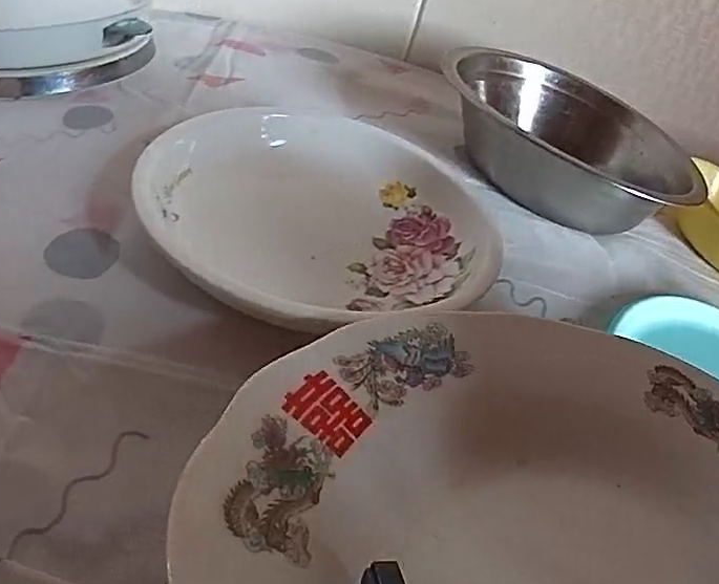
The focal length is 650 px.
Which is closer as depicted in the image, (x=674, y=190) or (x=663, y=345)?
(x=663, y=345)

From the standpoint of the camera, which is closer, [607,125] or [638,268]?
[638,268]

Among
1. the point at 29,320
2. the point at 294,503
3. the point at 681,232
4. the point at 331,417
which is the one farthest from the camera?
the point at 681,232

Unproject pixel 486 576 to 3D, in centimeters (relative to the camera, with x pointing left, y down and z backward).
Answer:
(-3.2, 6.8, -14.4)

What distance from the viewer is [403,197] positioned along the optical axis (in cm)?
31.4

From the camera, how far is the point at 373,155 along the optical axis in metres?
0.319

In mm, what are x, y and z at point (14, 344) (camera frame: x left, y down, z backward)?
(115, 14, -194)

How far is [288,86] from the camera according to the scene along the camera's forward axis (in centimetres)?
39.8

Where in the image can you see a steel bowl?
(571,142)

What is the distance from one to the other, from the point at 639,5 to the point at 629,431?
16.87 inches

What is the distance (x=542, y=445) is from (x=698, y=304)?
0.203 metres

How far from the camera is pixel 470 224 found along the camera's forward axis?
287mm

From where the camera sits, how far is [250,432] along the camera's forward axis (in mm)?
130

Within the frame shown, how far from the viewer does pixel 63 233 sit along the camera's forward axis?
0.244 metres

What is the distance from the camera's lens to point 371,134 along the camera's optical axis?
0.318 meters

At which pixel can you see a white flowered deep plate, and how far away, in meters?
[319,215], 0.294 meters

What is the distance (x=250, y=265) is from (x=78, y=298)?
0.227 feet

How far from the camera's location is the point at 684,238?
1.345 ft

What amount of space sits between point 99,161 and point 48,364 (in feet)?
0.430
